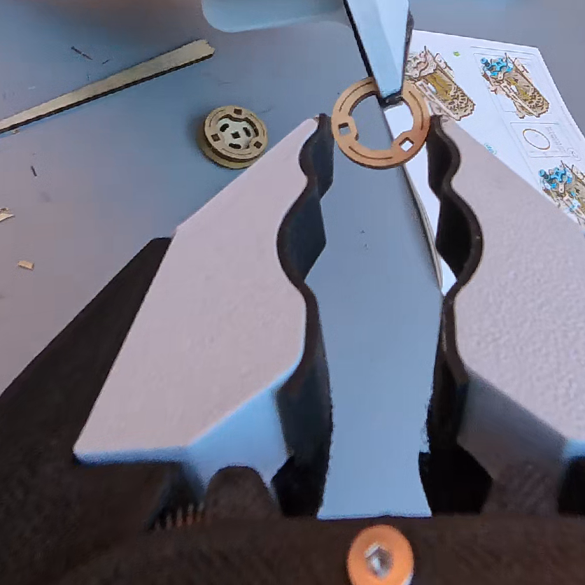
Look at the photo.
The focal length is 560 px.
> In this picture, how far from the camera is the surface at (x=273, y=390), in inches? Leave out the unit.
3
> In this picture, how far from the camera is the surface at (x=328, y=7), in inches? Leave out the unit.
6
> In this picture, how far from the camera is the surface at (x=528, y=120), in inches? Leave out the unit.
12
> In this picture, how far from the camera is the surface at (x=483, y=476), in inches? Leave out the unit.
9
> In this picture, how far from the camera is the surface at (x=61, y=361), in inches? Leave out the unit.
3
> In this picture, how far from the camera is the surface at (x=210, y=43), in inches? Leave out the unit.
10
